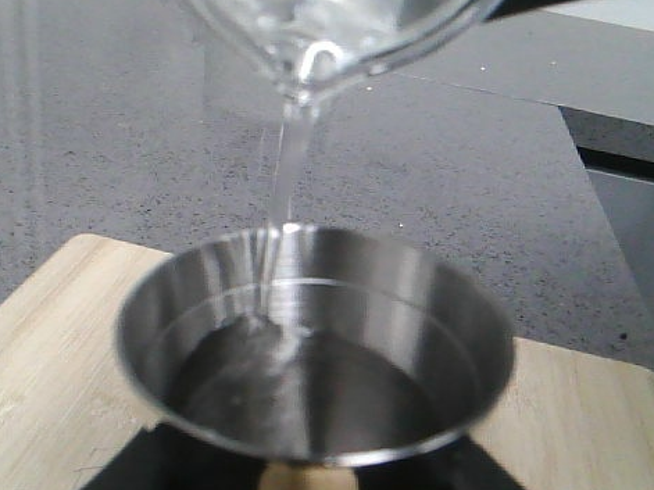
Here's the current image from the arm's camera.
**For the steel jigger at (x=315, y=346) and the spot at pixel (x=165, y=193), whose distance to the camera is larger?**
the spot at pixel (x=165, y=193)

**Between the steel jigger at (x=315, y=346) and the spot at pixel (x=143, y=102), what's the distance (mm)?**
481 mm

**How far is it from the spot at pixel (x=445, y=276) over to the spot at pixel (x=206, y=176) (mm)?**
360 mm

**Between the spot at pixel (x=599, y=403) and the spot at pixel (x=206, y=176), what's closest to the camera?**
the spot at pixel (x=599, y=403)

**What's the depth to the spot at pixel (x=143, y=102) (mm)?**
550 mm

